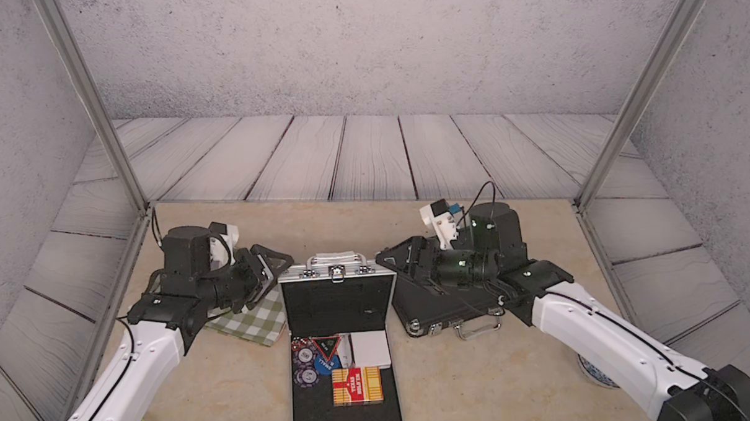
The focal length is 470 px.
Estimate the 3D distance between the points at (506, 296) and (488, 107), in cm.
60.0
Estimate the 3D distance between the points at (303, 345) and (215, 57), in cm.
62.0
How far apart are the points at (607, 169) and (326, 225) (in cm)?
70.6
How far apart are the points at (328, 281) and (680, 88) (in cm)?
79.4
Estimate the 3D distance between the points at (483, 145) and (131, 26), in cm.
81.9
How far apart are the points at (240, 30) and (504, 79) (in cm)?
56.1
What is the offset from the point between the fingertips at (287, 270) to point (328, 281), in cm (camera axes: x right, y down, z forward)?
7.0, 1.8, -1.1
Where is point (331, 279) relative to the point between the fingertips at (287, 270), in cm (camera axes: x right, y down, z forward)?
7.4, 1.5, -1.2
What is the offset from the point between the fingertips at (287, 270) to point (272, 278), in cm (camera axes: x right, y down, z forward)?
-1.4, 0.7, -9.2
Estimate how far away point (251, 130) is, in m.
1.104
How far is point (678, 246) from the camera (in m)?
0.931
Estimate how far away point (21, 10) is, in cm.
82.1
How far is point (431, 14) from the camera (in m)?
0.904
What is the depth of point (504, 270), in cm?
63.8
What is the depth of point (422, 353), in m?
0.956
